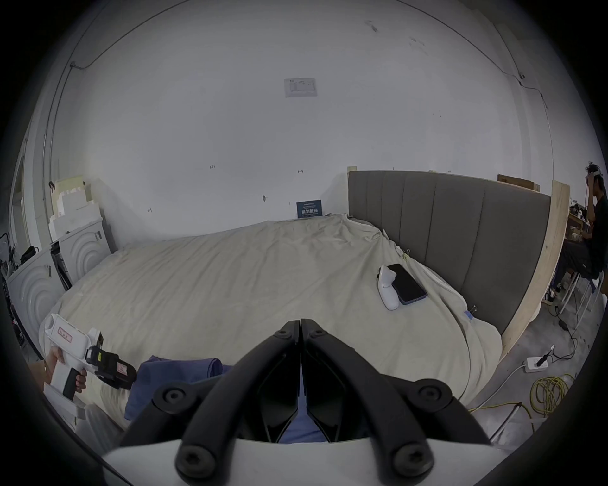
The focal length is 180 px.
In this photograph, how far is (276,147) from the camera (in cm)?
109.4

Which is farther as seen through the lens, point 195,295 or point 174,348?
point 195,295

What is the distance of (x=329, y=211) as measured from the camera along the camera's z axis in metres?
1.301

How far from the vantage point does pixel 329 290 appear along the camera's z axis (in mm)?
481

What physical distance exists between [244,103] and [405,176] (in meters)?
1.121

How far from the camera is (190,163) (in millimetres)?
1034

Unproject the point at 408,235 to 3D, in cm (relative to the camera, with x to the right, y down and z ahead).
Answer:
(36.1, -2.7, 55.5)

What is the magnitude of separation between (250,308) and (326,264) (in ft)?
0.947

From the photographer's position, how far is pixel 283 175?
3.839ft

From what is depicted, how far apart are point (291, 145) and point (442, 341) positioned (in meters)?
1.259

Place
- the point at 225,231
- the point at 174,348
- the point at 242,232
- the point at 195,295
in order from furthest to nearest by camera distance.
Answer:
the point at 225,231 > the point at 242,232 > the point at 195,295 > the point at 174,348

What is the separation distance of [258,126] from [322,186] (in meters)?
0.615

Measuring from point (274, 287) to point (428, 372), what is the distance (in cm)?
44.5

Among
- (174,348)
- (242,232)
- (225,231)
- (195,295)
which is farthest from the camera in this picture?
(225,231)

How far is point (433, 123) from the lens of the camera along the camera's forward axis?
1101 millimetres

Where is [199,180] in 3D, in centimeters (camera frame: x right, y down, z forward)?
(-73.9, -44.6, 109.1)

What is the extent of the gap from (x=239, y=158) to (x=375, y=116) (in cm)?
104.9

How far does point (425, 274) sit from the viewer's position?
436 mm

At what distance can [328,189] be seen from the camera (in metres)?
1.241

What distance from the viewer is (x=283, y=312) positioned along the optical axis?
1.389ft

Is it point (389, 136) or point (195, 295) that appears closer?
point (195, 295)

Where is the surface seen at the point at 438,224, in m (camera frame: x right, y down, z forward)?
(0.369, -0.053, 0.406)

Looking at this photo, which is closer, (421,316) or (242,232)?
(421,316)
